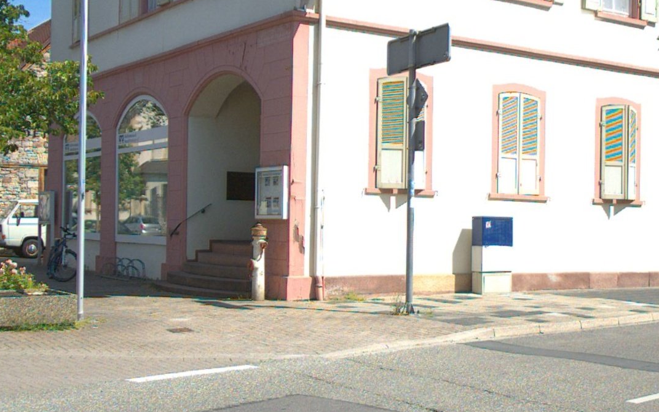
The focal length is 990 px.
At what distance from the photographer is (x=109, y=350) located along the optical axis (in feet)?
37.1

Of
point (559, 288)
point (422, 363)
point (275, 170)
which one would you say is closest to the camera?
point (422, 363)

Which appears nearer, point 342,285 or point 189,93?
point 342,285

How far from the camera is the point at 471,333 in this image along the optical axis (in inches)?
503

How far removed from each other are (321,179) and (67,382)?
8012 millimetres

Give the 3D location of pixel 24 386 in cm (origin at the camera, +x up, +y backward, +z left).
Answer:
(-154, -906, 272)

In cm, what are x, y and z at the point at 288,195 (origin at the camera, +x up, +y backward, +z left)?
(16, -1656, 68)

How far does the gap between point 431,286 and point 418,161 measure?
2.20 m

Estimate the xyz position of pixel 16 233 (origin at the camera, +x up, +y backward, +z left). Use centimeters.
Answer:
(-89, -3391, 1047)

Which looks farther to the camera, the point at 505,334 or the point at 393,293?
the point at 393,293

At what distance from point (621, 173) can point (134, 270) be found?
10.7 metres

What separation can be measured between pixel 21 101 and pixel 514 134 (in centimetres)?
899

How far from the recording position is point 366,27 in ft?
56.7

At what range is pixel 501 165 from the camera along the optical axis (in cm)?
1894

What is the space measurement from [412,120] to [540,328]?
11.1ft

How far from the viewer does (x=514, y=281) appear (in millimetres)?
19119

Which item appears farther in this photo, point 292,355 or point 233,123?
point 233,123

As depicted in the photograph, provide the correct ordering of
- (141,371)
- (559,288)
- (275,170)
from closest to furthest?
(141,371) → (275,170) → (559,288)

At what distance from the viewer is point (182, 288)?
18.6 metres

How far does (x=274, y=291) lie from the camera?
55.2 feet

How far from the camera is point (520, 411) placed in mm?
8235

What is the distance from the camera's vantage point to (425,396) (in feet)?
28.9

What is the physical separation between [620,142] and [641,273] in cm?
282
